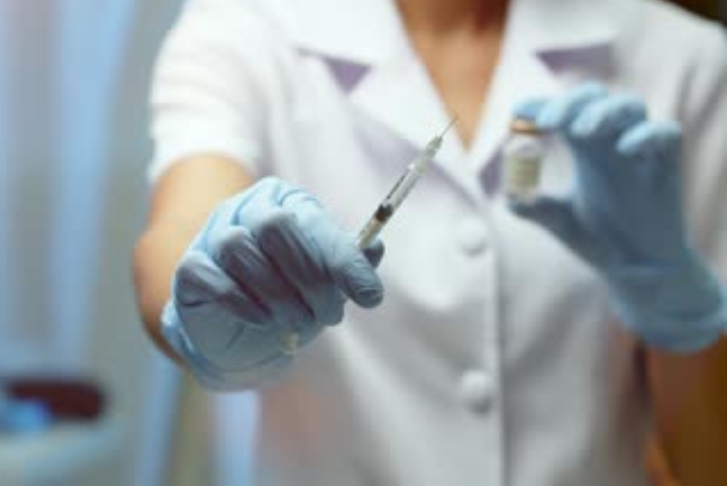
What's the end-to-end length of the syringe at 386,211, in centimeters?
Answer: approx. 13.9 centimeters
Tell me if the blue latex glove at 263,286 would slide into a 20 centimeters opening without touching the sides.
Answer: yes
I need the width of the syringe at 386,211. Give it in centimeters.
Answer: approx. 0.9 centimeters
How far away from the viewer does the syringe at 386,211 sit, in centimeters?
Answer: approx. 101.5 centimeters
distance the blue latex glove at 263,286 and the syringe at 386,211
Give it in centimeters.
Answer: approx. 7.1 centimeters
